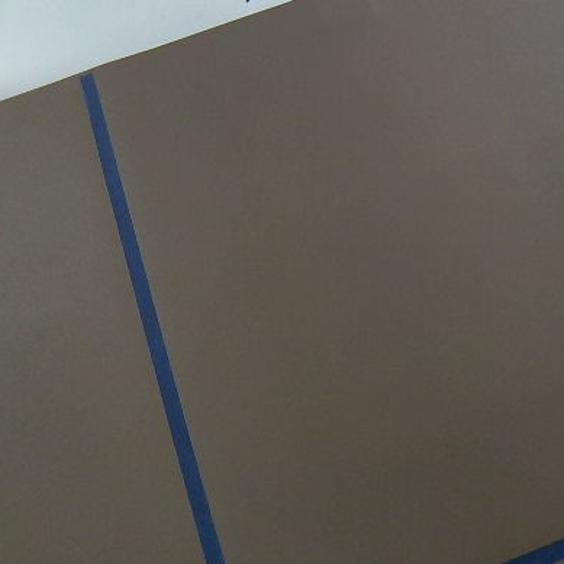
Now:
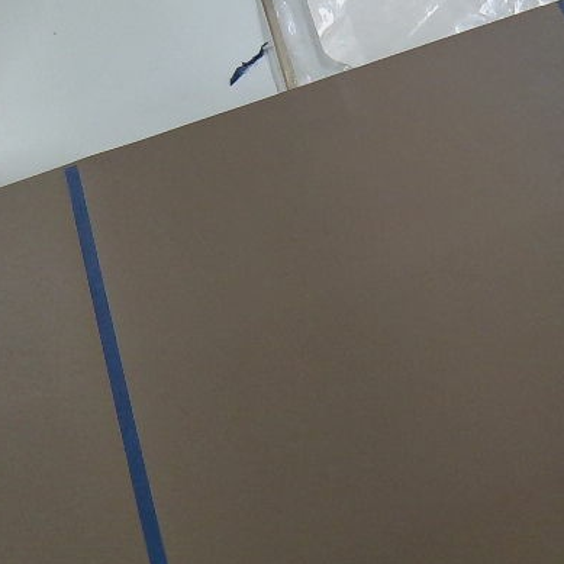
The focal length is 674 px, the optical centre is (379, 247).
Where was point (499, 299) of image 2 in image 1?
[535, 203]
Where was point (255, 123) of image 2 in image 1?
[277, 28]
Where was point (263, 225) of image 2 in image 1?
[287, 131]
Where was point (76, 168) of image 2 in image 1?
[91, 76]
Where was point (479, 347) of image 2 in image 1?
[515, 251]
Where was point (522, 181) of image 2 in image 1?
[558, 83]
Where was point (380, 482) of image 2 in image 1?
[415, 386]
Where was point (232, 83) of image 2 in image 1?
out of view
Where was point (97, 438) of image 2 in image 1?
[122, 346]
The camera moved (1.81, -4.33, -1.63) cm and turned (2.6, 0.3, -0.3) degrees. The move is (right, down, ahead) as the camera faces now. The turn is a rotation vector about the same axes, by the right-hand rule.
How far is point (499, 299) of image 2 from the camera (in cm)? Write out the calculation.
Same point in image 1: (535, 203)
Lens distortion: small
Corrected for the turn = (535, 203) rotated by (-2.6, -0.3, 0.3) degrees = (531, 234)
Disparity in y = 234 − 299 = -65 px
Pixels from centre = 234 − 247 = -13 px
Depth = (focal length × move down − pixels from centre × move ahead) ÷ disparity = (674 × (-4.33) − (-13) × (-1.63)) ÷ (-65) = (-2918.42 − 21.19) ÷ (-65) = -2939.61 ÷ (-65) = 45.2 cm
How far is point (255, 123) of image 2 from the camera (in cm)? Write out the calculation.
Same point in image 1: (277, 28)
Lens distortion: small
Corrected for the turn = (277, 28) rotated by (-2.6, -0.3, 0.3) degrees = (276, 61)
Disparity in y = 61 − 123 = -62 px
Pixels from centre = 61 − 247 = -186 px
Depth = (focal length × move down − pixels from centre × move ahead) ÷ disparity = (674 × (-4.33) − (-186) × (-1.63)) ÷ (-62) = (-2918.42 − 303.18) ÷ (-62) = -3221.6 ÷ (-62) = 52.0 cm
